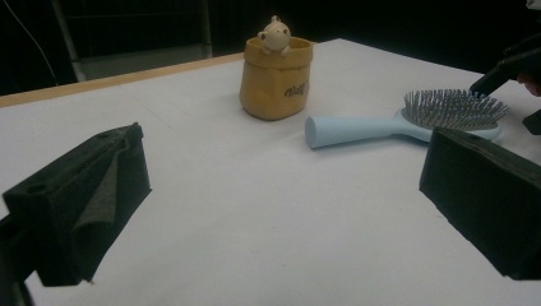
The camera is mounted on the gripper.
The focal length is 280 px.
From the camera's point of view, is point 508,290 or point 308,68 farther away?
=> Point 308,68
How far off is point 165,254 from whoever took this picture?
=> Around 0.168 m
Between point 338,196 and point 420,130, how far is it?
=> Around 0.135 m
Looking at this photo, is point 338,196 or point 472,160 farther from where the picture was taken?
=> Point 338,196
